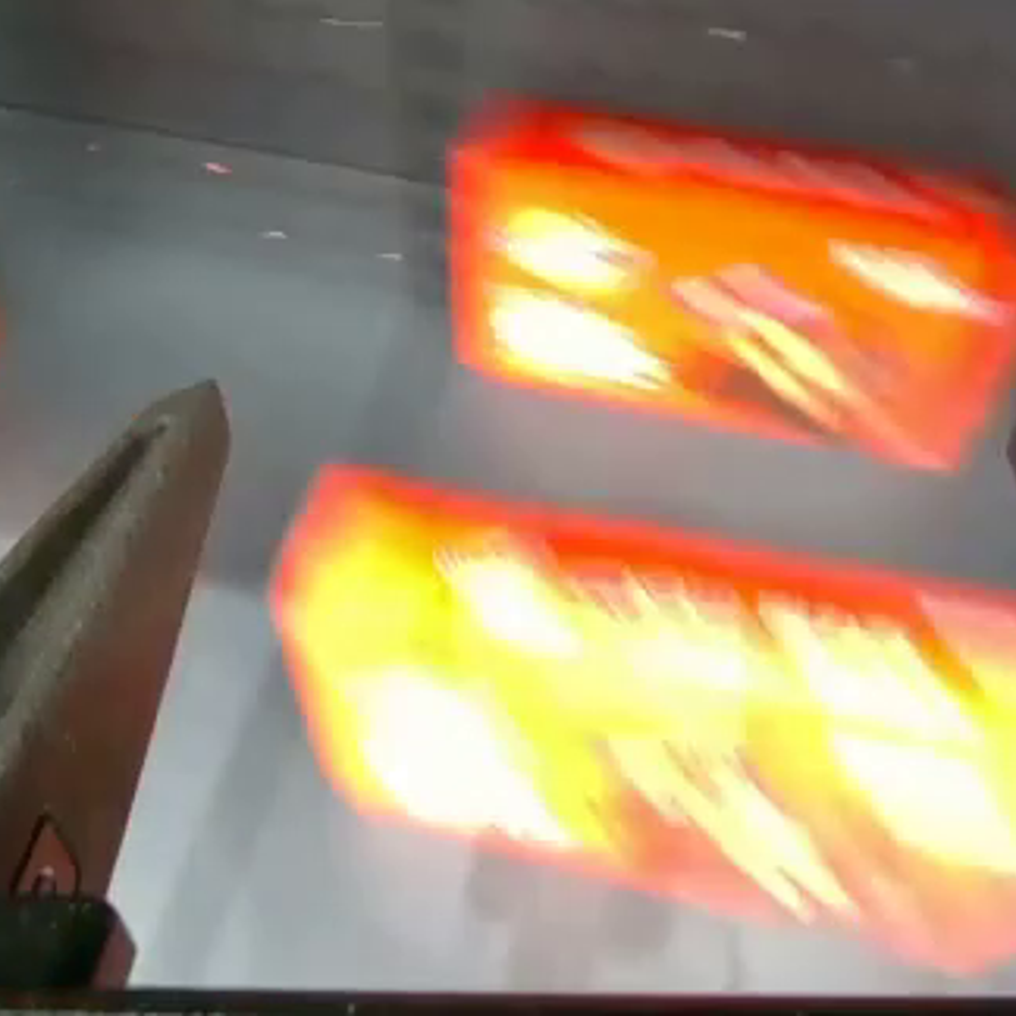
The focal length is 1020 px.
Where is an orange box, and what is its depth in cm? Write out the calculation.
Position in the image: (757, 283)
Opposite edges: (713, 423), (771, 147)
Size in the image = √((771 - 713)² + (423 - 147)²) = 282 px
Real size ≈ 11.0 cm
Distance = focal length · real size / size in the image = 1020 · 11.0 / 282 = 39.8 cm
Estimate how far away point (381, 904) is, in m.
0.290
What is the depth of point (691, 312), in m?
0.392
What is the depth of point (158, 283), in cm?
44.7
